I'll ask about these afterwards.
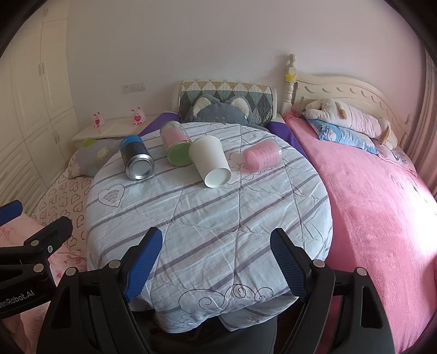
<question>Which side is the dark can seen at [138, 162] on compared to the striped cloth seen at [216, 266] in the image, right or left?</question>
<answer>left</answer>
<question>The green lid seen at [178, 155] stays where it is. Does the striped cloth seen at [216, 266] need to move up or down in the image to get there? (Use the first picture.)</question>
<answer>up</answer>
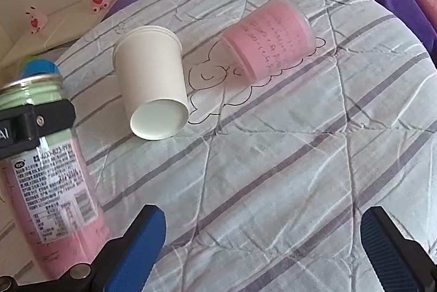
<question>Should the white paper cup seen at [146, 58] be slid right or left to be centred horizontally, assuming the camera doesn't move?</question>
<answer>right</answer>
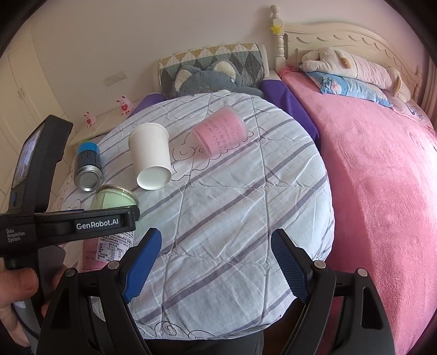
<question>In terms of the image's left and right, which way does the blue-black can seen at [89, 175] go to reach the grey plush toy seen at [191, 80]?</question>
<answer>right</answer>
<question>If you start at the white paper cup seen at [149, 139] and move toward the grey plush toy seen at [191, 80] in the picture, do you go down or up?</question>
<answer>up</answer>
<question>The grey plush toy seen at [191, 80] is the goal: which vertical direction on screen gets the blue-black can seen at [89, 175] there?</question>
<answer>up</answer>
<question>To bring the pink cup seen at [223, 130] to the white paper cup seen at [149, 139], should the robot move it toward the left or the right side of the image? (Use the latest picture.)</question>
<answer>left</answer>
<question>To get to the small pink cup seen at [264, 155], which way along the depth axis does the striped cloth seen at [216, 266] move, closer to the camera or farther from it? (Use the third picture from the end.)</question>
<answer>farther</answer>
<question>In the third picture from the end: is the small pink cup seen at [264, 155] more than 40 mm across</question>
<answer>Yes</answer>
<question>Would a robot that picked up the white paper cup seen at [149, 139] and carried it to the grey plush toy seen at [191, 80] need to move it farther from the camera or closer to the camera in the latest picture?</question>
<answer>farther</answer>
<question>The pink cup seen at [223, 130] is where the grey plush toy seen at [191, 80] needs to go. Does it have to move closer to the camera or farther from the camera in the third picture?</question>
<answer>closer</answer>
